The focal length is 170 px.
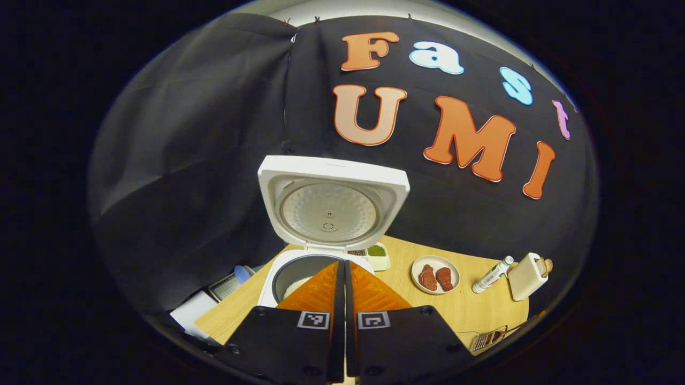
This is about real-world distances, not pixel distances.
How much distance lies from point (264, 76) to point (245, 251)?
109.7 centimetres

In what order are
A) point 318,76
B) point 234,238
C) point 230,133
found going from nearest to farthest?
1. point 230,133
2. point 318,76
3. point 234,238

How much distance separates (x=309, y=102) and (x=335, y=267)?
872 millimetres

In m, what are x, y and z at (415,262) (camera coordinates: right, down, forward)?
(0.267, 0.278, 0.545)

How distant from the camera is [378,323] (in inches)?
2.26

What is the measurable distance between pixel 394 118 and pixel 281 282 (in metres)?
0.719

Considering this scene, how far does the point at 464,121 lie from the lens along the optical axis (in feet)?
1.496

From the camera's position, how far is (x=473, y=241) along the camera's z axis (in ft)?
1.899

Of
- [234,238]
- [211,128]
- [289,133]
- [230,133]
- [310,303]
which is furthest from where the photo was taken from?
[289,133]

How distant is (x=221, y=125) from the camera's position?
492 millimetres

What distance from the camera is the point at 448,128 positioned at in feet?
1.647

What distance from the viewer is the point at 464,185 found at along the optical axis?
0.551 m

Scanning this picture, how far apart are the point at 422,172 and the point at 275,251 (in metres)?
1.162

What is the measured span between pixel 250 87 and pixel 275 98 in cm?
18.0

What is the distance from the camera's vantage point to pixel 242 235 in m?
0.800

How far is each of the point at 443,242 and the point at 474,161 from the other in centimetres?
43.7

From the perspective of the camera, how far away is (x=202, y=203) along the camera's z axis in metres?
0.514

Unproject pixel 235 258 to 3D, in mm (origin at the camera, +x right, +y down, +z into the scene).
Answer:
(-624, 415, 802)

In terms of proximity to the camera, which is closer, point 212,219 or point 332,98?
point 212,219

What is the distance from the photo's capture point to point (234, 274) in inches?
34.80

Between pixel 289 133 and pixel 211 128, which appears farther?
pixel 289 133

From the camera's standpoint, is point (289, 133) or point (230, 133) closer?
point (230, 133)

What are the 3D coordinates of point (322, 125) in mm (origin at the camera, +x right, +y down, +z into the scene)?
(-98, -396, 780)
